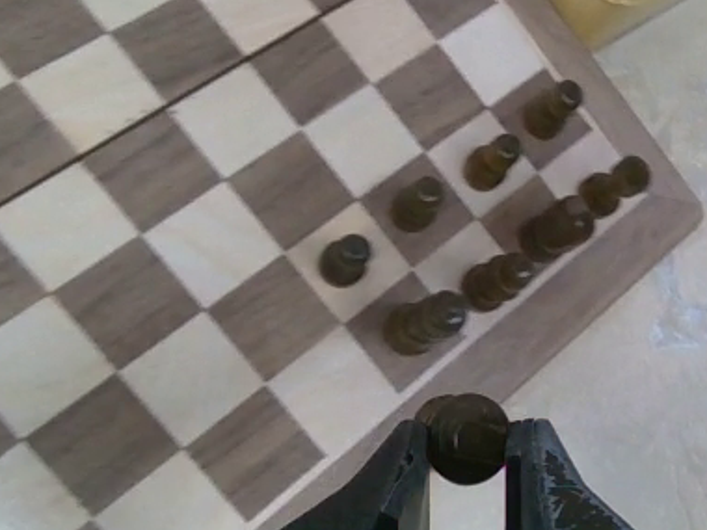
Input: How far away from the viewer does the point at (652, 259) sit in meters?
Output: Approximately 0.294 meters.
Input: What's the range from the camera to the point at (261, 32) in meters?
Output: 0.284 meters from the camera.
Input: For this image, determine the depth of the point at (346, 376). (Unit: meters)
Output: Around 0.265 meters.
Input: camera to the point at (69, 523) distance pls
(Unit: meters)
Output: Estimated at 0.245 meters.
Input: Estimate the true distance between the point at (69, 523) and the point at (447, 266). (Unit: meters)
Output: Somewhere around 0.138 meters.
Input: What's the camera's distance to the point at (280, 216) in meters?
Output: Maybe 0.272 meters.
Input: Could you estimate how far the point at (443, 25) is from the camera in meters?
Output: 0.297 meters, roughly.
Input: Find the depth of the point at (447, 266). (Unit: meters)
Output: It's 0.279 meters away.
